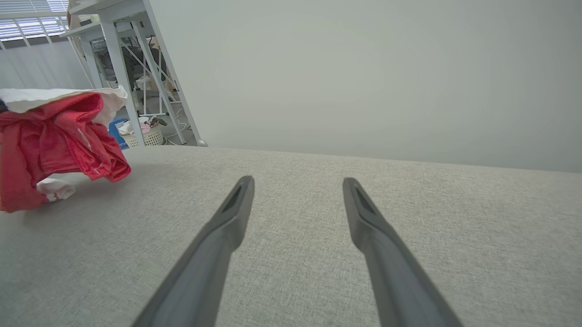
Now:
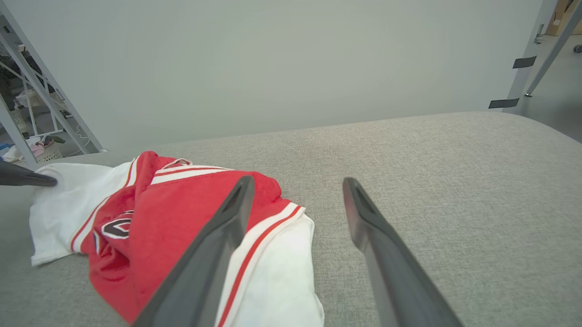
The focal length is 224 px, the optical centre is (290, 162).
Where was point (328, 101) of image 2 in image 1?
[452, 130]
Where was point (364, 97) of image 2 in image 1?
[504, 132]
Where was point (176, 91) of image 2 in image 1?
[279, 96]
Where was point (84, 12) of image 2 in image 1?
[213, 12]
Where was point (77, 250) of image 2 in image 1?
hidden
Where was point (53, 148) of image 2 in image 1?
[157, 128]
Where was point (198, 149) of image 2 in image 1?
[309, 167]
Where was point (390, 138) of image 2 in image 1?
[580, 208]
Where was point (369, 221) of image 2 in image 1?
on the gripper
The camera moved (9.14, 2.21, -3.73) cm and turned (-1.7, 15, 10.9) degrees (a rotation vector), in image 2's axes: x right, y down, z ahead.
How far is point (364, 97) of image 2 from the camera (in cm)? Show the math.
In image 1: (504, 132)
Lens distortion: too large to triangulate
Depth ~ 54.0 cm
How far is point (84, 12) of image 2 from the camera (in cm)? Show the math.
In image 1: (213, 12)
Lens distortion: too large to triangulate
Depth ~ 48.7 cm
